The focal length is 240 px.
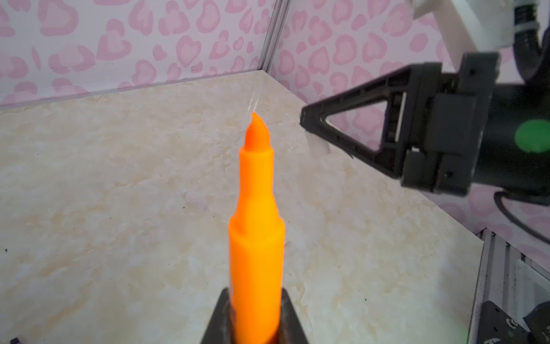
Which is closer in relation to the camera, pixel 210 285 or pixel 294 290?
pixel 210 285

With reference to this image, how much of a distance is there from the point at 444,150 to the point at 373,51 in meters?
0.60

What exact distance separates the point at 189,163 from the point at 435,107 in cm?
37.7

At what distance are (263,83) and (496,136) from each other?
2.132 feet

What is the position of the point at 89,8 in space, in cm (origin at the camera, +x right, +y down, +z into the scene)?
(-33.1, -27.3, 39.4)

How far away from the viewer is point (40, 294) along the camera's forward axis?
0.24m

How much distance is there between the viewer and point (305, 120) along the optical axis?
0.20 m

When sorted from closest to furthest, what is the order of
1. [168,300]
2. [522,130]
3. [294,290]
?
[522,130], [168,300], [294,290]

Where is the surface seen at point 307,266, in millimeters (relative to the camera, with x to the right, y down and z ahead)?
(46, 132, 375)

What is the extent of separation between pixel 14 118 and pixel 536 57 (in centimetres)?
59.3

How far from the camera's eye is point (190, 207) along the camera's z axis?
14.44 inches

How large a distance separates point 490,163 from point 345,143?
76 mm

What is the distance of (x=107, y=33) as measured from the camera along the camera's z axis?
43.7 centimetres

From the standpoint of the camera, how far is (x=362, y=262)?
41.7 cm

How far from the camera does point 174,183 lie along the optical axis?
0.39 metres

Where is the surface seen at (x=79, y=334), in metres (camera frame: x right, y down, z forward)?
(-0.195, 0.151, 0.229)

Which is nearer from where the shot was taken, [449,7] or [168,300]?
[449,7]

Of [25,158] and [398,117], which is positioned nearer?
[398,117]

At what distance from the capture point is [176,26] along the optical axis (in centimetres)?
53.2

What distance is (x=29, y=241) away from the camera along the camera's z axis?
260 mm

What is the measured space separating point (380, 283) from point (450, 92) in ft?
1.11

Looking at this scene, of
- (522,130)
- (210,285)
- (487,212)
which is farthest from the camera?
(487,212)

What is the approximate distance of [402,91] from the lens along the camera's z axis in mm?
154
